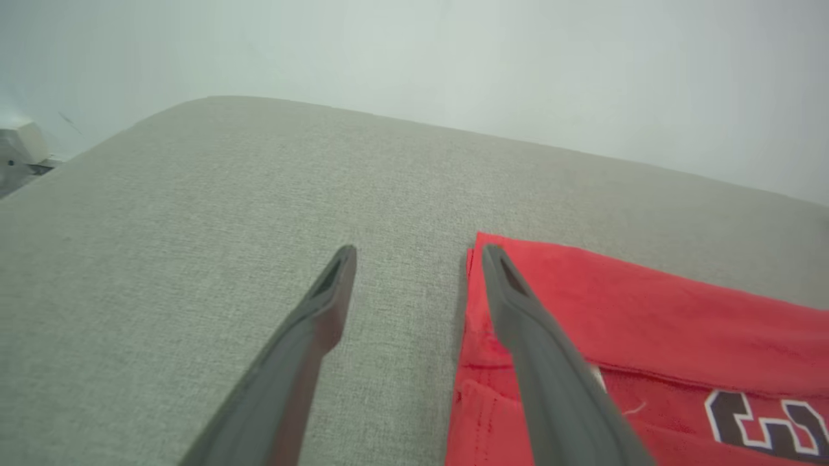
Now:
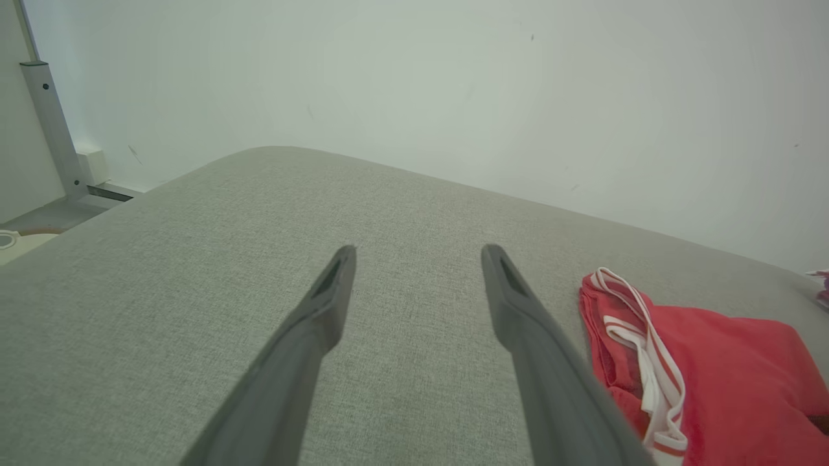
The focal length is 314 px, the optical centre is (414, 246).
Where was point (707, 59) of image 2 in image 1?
out of view
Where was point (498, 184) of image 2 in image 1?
[488, 121]
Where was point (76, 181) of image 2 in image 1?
[10, 161]
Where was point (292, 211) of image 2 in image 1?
[211, 187]
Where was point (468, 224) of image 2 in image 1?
[446, 182]
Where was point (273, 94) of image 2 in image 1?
[206, 29]
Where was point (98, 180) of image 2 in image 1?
[39, 157]
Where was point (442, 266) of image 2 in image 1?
[408, 248]
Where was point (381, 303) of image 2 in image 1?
hidden
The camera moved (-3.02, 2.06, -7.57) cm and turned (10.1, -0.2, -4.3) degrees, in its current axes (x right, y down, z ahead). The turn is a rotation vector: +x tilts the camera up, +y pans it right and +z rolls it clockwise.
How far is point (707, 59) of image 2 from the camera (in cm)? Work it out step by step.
In image 1: out of view, so can't triangulate
Depth by eye ~ 52.4 cm
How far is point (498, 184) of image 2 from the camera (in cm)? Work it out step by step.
In image 1: (488, 121)
Lens distortion: small
Without the rotation = (488, 121) rotated by (-10.1, 0.2, 4.3) degrees = (492, 187)
Parallax in x = 492 - 498 = -6 px, too small to triangulate
Depth by eye ~ 68.1 cm
